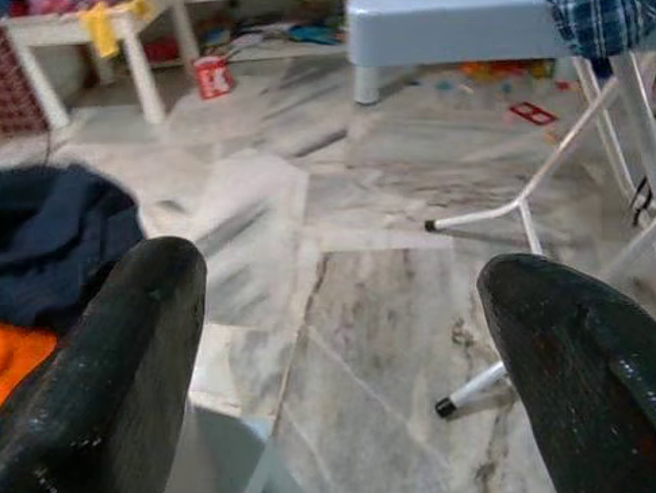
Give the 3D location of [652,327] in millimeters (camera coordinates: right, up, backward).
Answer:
(40, -10, -68)

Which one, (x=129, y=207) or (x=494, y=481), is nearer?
(x=129, y=207)

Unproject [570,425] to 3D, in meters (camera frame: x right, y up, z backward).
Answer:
(0.032, -0.024, -0.074)

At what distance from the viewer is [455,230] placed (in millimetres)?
1358

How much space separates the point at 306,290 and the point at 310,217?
0.267 m

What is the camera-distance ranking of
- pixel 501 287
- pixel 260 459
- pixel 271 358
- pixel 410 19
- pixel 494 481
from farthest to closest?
pixel 271 358
pixel 494 481
pixel 260 459
pixel 410 19
pixel 501 287

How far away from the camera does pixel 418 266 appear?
50.32 inches

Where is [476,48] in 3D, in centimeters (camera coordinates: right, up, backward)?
(11.4, 15.1, -42.2)

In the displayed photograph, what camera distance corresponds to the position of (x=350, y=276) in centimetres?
127.2

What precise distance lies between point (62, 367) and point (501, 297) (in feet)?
0.224

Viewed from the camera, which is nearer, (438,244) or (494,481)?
(494,481)

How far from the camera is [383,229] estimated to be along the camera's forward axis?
138.8cm

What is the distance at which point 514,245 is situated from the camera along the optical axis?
129.8 centimetres

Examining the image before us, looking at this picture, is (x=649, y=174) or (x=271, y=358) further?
(x=271, y=358)

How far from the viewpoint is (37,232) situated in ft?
1.493

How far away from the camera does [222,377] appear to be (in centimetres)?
109.7

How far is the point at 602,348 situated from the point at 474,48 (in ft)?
1.310

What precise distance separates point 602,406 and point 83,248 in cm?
42.1

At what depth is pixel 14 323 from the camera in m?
0.397

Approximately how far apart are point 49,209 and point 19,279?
0.068m

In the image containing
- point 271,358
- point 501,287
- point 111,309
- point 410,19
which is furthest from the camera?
point 271,358

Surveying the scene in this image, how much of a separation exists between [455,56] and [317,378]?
2.520 feet

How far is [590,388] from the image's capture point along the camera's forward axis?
69 mm
